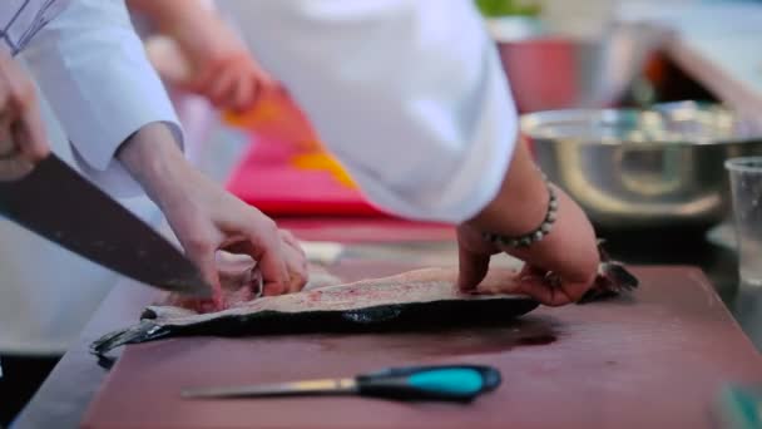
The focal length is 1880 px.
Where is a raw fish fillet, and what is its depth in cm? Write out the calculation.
Pixel: (351, 307)
Edge pixels: (92, 345), (633, 281)
Apparent span = √((633 − 92)² + (345 − 281)²) = 545 px
Physical span ≈ 40.2 cm
Depth = focal length × physical span ÷ apparent span = 1880 × 40.2 ÷ 545 = 138.7 cm
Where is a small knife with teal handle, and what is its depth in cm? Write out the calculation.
Pixel: (380, 385)
Edge pixels: (182, 393), (500, 380)
Apparent span = √((500 − 182)² + (393 − 380)²) = 318 px
Physical span ≈ 20.7 cm
Depth = focal length × physical span ÷ apparent span = 1880 × 20.7 ÷ 318 = 122.4 cm
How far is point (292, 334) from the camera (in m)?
1.38
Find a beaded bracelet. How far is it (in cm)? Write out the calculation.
Pixel: (537, 231)
Edge pixels: (501, 245), (557, 203)
Apparent span = √((557 − 501)² + (245 − 203)²) = 70 px
Physical span ≈ 4.7 cm
Depth = focal length × physical span ÷ apparent span = 1880 × 4.7 ÷ 70 = 126.2 cm
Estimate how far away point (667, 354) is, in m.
1.32
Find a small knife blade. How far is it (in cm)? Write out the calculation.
Pixel: (277, 389)
Edge pixels: (181, 394), (356, 385)
Apparent span = √((356 − 181)² + (394 − 385)²) = 175 px
Physical span ≈ 11.4 cm
Depth = focal length × physical span ÷ apparent span = 1880 × 11.4 ÷ 175 = 122.5 cm
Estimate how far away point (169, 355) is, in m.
1.33
